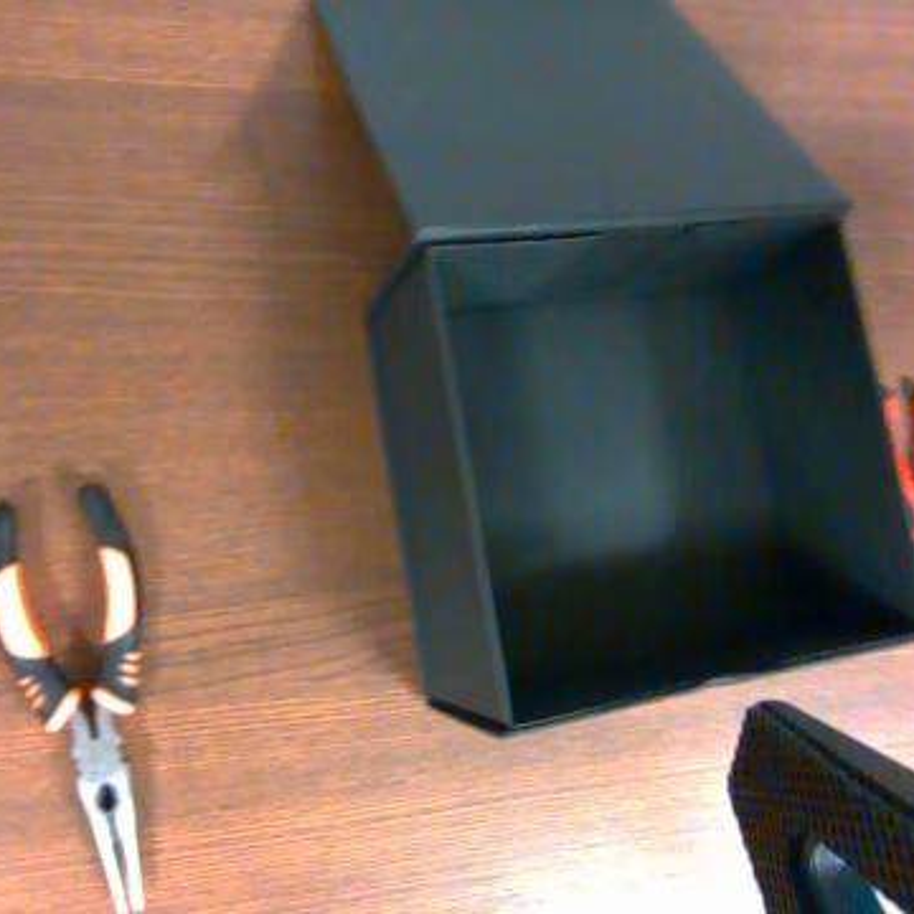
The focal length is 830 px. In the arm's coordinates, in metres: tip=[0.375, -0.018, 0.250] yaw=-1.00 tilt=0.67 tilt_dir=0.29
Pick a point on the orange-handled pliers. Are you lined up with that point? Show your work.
Orange-handled pliers: pixel (82, 709)
Going straight down, the gripper lands at: (216, 648)
Offset right in the image ≈ -0.051 m
Offset up in the image ≈ -0.023 m
Image right, in the arm's axes = (cos(yaw), sin(yaw)) = (cos(-1.00), sin(-1.00)) = (0.540, -0.841)
Image up, in the arm's axes = (-sin(yaw), cos(yaw)) = (0.841, 0.540)
Move = offset right * image right + offset up * image up = -0.051 * (0.540, -0.841) + (-0.023) * (0.841, 0.540) = (-0.047, 0.030) m
New position = tip + move = (0.375, -0.018) + (-0.047, 0.030) = (0.328, 0.012) m
Distance to move = sqrt((-0.047)^2 + 0.030^2) = 0.056 m
Lined up (within 0.02 m)? 0.056 >= 0.02, so no
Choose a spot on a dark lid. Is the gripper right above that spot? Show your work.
Dark lid: pixel (562, 118)
Going straight down, the gripper lands at: (216, 648)
Offset right in the image ≈ 0.140 m
Offset up in the image ≈ 0.231 m
Image right, in the arm's axes = (cos(yaw), sin(yaw)) = (cos(-1.00), sin(-1.00)) = (0.540, -0.841)
Image up, in the arm's axes = (-sin(yaw), cos(yaw)) = (0.841, 0.540)
Move = offset right * image right + offset up * image up = 0.140 * (0.540, -0.841) + 0.231 * (0.841, 0.540) = (0.270, 0.007) m
New position = tip + move = (0.375, -0.018) + (0.270, 0.007) = (0.645, -0.011) m
Distance to move = sqrt(0.270^2 + 0.007^2) = 0.270 m
Lined up (within 0.02 m)? 0.270 >= 0.02, so no
